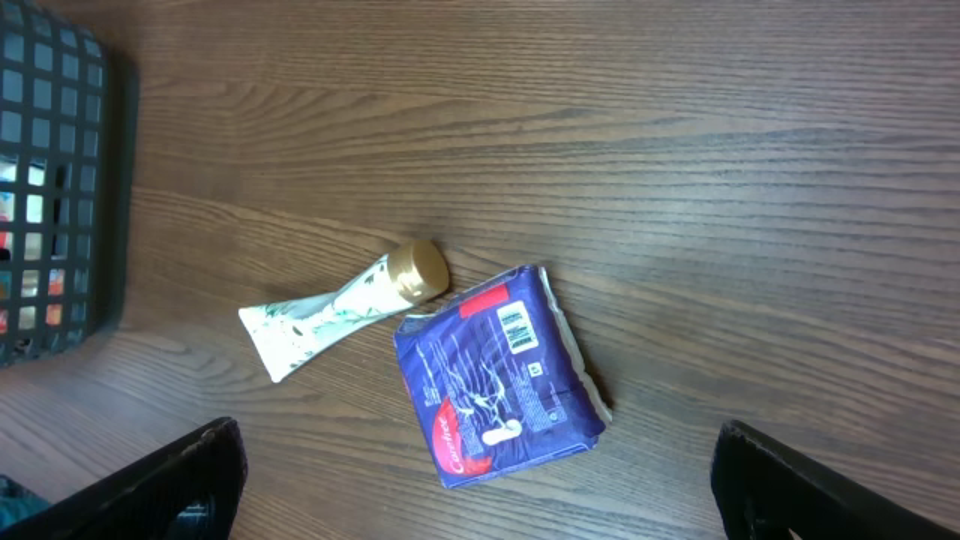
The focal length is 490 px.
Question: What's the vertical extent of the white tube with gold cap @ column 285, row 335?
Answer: roughly 2.1 inches

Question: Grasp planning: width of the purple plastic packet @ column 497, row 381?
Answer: roughly 4.9 inches

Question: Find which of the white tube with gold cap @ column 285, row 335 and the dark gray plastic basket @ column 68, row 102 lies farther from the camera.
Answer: the dark gray plastic basket

